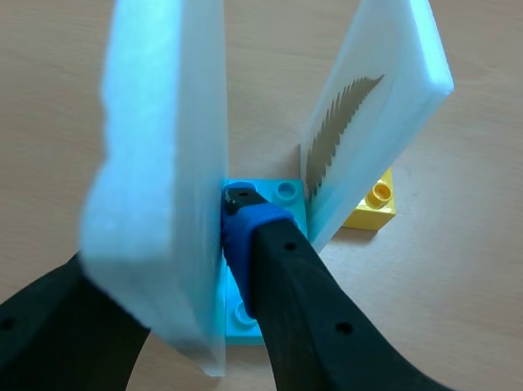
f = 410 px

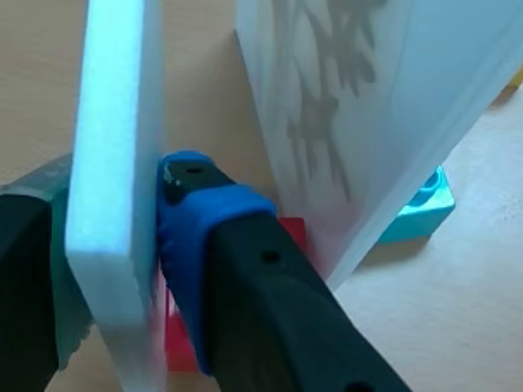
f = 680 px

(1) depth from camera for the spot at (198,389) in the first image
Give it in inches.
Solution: 6.3
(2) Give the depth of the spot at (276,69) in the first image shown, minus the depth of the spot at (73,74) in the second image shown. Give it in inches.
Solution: 1.3
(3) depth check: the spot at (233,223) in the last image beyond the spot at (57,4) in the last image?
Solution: no
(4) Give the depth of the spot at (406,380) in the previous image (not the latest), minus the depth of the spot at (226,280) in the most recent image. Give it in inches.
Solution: -1.4
